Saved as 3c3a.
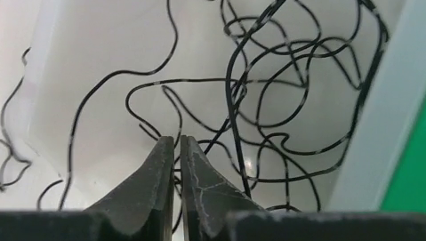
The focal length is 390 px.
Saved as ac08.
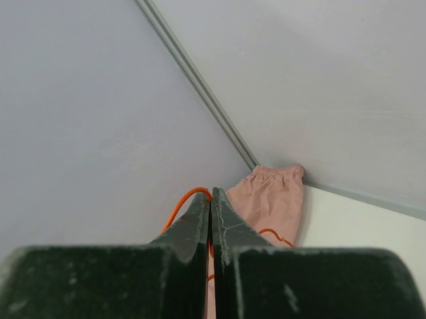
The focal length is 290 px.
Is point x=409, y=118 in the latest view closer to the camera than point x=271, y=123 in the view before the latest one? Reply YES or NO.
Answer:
NO
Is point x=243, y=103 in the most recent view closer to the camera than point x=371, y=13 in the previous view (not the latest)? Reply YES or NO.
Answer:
NO
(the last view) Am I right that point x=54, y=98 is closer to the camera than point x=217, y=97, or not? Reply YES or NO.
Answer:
YES
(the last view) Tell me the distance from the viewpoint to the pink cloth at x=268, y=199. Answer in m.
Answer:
0.789 metres
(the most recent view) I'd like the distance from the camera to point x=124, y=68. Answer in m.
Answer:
0.732 metres
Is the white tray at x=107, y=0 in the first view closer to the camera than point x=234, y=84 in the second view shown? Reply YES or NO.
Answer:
YES
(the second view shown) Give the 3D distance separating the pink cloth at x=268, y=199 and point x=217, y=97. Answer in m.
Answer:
0.332 metres
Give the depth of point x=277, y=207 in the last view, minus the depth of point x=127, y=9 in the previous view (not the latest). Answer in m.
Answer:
0.558 metres
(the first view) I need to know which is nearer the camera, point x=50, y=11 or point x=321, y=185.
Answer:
point x=321, y=185
